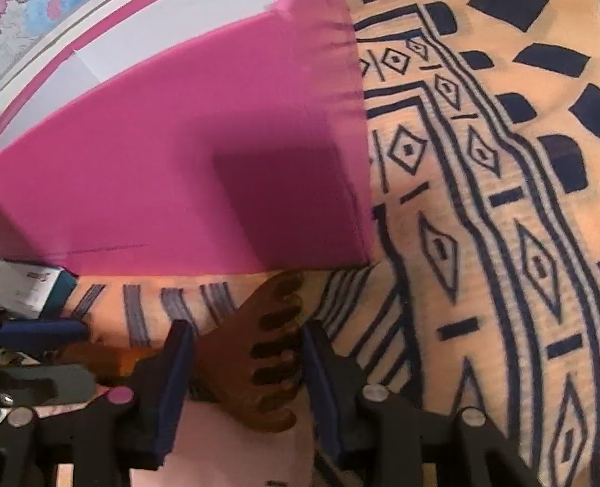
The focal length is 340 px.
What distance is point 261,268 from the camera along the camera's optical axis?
0.156 m

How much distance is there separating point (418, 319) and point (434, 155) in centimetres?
9.1

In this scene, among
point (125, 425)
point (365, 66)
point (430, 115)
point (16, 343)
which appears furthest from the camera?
point (365, 66)

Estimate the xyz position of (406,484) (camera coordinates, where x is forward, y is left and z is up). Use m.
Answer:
(0.052, -0.023, -0.046)

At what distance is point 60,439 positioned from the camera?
56mm

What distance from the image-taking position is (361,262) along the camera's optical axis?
0.143m

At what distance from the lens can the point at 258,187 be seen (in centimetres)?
10.9

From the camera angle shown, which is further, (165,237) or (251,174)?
(165,237)

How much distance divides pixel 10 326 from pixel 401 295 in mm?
182

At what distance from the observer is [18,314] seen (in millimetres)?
176

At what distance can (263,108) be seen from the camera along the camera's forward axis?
8.2 centimetres

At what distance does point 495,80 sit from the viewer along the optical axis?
0.194m

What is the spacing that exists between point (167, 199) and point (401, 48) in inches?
9.31

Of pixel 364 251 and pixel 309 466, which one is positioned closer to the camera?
pixel 309 466

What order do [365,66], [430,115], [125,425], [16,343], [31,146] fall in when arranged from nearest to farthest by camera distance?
1. [125,425]
2. [31,146]
3. [16,343]
4. [430,115]
5. [365,66]

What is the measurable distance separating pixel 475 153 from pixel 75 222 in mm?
205

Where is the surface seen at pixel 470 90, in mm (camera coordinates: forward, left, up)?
(193, -118, 100)

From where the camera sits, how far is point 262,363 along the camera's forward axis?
116mm

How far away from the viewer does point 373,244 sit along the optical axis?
0.151m

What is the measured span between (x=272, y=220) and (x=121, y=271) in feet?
0.383

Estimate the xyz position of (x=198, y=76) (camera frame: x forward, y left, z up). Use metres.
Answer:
(0.074, 0.023, 0.041)

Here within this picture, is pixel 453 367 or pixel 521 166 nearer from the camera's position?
pixel 453 367

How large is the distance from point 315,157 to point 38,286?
215 mm
